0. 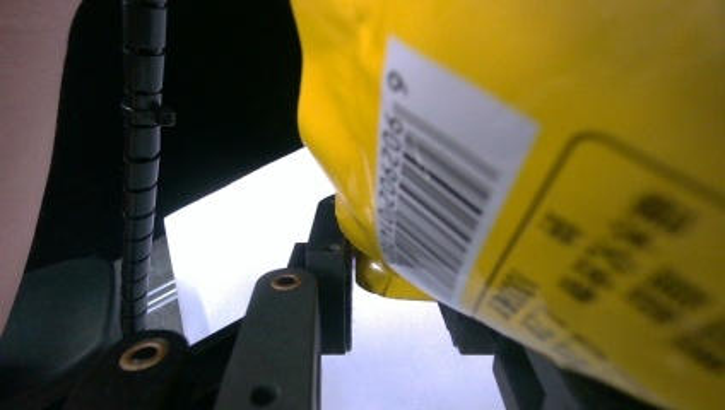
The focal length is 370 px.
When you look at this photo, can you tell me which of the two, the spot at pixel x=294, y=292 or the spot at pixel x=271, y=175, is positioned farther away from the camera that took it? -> spot at pixel x=271, y=175
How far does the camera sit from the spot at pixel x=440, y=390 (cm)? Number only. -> 19.0
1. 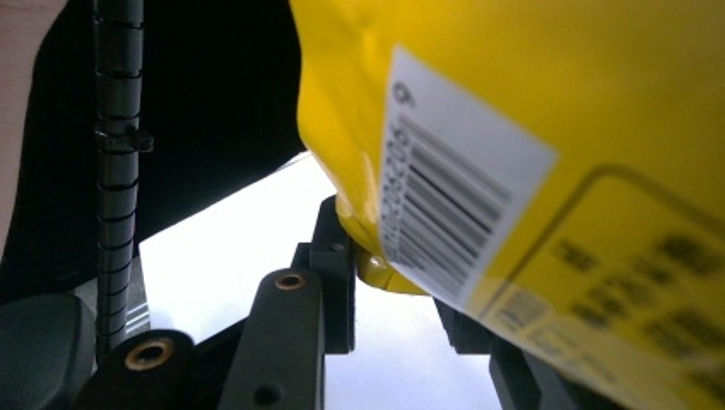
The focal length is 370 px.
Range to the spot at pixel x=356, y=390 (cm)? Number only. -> 20.1
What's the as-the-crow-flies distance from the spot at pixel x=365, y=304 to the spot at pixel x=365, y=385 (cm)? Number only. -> 4.9
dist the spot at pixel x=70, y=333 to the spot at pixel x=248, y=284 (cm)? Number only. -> 10.3
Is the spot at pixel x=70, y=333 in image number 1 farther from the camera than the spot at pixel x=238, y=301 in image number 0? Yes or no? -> no
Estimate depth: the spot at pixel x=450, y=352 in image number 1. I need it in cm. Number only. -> 20.4
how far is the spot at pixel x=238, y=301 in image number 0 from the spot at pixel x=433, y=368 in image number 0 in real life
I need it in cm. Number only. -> 13.9
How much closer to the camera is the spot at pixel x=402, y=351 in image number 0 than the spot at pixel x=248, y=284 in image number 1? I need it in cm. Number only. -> 6.0
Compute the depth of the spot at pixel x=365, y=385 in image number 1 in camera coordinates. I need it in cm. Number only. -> 20.2
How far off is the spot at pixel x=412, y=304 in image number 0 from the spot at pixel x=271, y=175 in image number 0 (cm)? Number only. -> 19.0
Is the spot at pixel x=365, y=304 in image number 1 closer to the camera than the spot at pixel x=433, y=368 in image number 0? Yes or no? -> no
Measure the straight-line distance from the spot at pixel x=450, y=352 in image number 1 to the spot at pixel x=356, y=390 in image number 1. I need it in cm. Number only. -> 5.5
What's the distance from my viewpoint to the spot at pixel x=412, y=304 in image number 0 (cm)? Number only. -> 22.5
